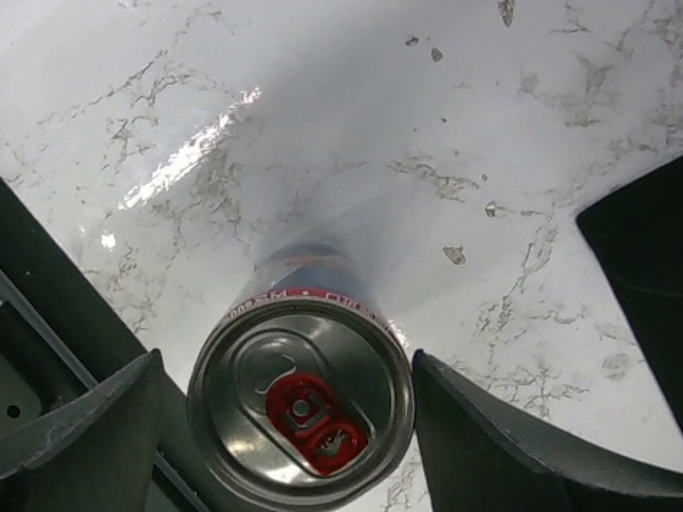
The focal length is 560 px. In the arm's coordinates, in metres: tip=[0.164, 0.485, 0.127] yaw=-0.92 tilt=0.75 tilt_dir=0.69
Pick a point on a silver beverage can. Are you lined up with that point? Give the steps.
Silver beverage can: pixel (299, 407)
Where the gripper would land if lowered vertically: (286, 368)
Offset right in the picture ≈ 0.004 m
Offset up in the picture ≈ -0.004 m
Picture right, in the arm's axes = (cos(yaw), sin(yaw)) = (cos(-0.92), sin(-0.92)) = (0.606, -0.796)
Picture up, in the arm's axes = (-sin(yaw), cos(yaw)) = (0.796, 0.606)
Move = offset right · picture right + offset up · picture up = 0.004 · (0.606, -0.796) + (-0.004) · (0.796, 0.606) = (-0.001, -0.006) m
Target = tip + move = (0.164, 0.485) + (-0.001, -0.006) = (0.163, 0.479) m
Distance to move = √((-0.001)² + (-0.006)²) = 0.006 m
Lined up (within 0.02 m)? 0.006 < 0.02, so yes
